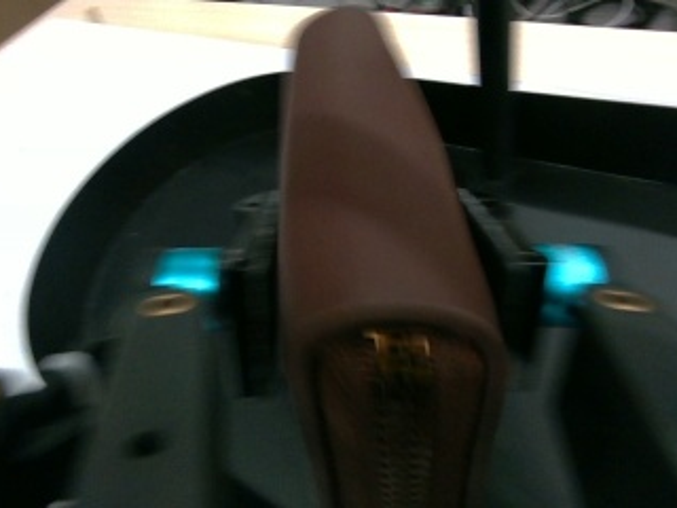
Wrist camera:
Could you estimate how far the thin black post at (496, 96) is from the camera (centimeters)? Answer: about 14.1 cm
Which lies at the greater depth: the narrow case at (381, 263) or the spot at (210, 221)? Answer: the spot at (210, 221)
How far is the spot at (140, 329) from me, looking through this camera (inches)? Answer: about 2.6 in
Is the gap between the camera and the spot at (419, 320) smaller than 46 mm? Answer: nope
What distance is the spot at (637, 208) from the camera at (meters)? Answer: about 0.149 m
